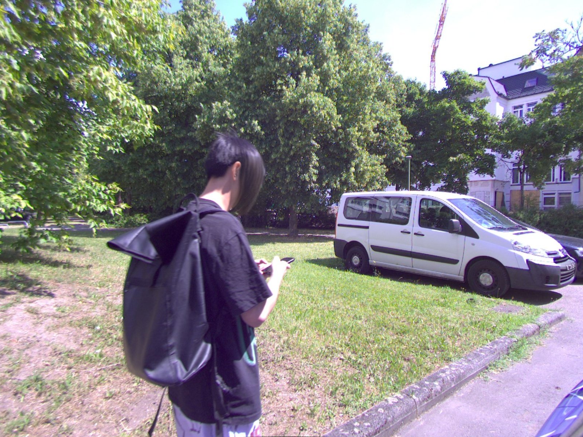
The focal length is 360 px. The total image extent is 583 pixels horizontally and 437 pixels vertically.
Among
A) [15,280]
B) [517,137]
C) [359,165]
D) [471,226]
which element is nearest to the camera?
[15,280]

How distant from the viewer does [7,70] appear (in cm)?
241

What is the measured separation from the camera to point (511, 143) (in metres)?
20.3

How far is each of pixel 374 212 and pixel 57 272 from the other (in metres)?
7.16

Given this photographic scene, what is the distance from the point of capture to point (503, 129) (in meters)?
20.1

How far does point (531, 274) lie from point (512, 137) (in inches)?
654

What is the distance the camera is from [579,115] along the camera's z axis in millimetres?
20805

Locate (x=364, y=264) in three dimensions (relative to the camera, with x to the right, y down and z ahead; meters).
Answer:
(1.71, 1.02, 8.44)

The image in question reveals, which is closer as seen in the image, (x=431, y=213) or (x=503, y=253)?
(x=503, y=253)

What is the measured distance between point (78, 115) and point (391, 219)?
624 cm

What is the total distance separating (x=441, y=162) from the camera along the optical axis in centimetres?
2190

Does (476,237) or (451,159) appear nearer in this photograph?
(476,237)

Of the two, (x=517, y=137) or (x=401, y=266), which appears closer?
(x=401, y=266)

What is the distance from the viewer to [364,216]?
868 centimetres

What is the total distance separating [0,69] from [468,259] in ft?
22.5

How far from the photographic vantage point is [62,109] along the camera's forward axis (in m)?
5.67

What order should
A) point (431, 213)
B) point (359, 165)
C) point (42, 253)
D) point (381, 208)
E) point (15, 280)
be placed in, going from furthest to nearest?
point (359, 165) → point (381, 208) → point (431, 213) → point (42, 253) → point (15, 280)

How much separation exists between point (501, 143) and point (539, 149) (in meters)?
1.89

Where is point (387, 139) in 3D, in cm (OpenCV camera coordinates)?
(643, -506, 2404)

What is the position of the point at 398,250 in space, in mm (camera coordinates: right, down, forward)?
(2258, 650, 7662)

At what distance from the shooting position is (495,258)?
631 centimetres

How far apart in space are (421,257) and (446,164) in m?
16.1

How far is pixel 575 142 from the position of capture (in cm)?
1954
